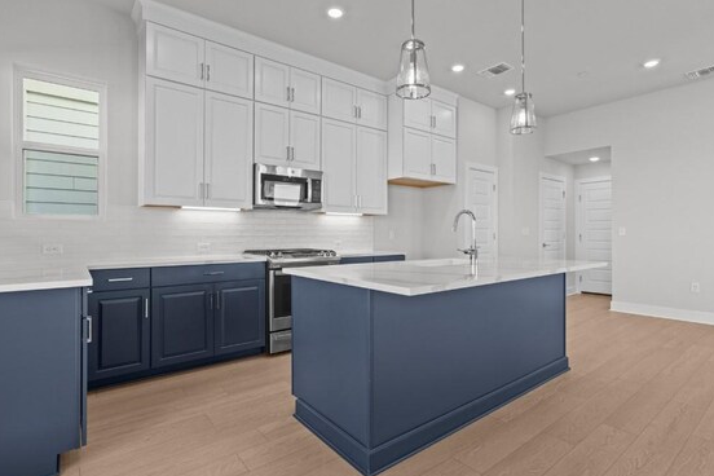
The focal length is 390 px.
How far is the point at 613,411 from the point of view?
94.8 inches

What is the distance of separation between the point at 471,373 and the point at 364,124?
10.8ft

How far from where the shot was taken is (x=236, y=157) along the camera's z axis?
149 inches

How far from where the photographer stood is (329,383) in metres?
2.17

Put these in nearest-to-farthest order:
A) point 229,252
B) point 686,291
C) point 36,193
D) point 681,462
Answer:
point 681,462
point 36,193
point 229,252
point 686,291

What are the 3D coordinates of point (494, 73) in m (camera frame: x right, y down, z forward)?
(1.67, -1.99, 4.62)

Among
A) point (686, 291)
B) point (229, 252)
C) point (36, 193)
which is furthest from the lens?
point (686, 291)

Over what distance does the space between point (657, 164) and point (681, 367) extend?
10.3 feet

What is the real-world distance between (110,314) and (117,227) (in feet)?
2.80

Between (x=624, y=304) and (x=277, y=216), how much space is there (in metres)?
4.93

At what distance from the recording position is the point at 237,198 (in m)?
3.79

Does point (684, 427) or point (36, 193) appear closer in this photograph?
point (684, 427)

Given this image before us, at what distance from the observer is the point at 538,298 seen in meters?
2.85

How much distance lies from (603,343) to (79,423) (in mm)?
4304

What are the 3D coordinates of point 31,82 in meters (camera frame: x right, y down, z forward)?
(-2.52, -1.22, 3.20)

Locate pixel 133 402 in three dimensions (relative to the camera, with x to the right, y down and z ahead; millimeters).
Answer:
(-1486, 1103, 2735)

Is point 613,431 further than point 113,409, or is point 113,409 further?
point 113,409

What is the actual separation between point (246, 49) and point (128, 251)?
84.4 inches

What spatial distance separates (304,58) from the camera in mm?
4157

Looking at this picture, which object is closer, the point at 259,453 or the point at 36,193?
the point at 259,453

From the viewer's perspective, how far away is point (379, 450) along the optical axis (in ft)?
6.19

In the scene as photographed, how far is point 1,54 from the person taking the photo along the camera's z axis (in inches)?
120

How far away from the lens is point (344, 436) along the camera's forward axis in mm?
2014
